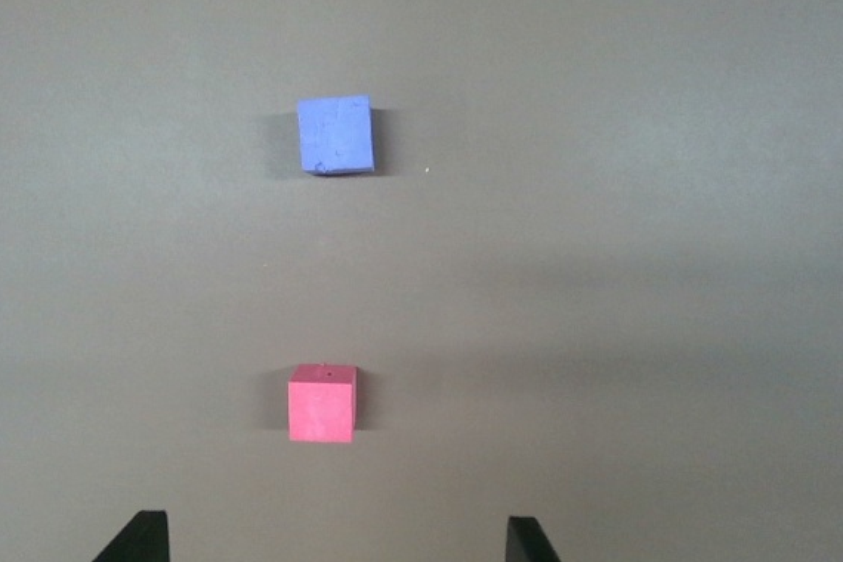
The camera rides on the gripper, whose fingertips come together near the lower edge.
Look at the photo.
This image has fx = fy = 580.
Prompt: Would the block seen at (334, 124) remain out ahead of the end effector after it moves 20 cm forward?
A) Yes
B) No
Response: A

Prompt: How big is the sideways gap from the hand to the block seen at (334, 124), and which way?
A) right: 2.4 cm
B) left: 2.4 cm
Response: B

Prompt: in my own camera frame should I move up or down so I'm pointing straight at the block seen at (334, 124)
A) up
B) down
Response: A

